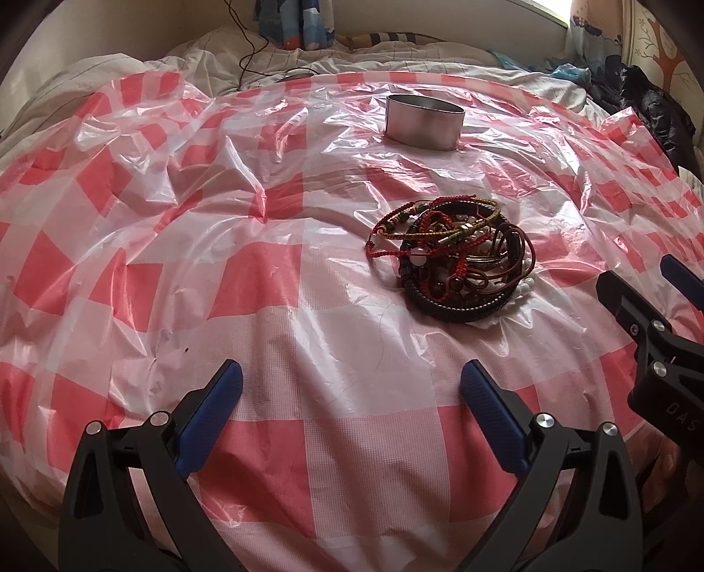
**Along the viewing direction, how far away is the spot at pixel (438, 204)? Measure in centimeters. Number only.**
16.3

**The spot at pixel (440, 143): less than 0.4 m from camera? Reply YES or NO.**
YES

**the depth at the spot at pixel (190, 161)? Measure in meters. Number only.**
0.257

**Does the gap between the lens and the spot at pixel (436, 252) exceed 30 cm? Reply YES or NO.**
NO

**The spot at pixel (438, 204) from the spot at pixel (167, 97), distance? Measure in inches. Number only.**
19.8

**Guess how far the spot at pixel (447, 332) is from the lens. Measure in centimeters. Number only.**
12.9

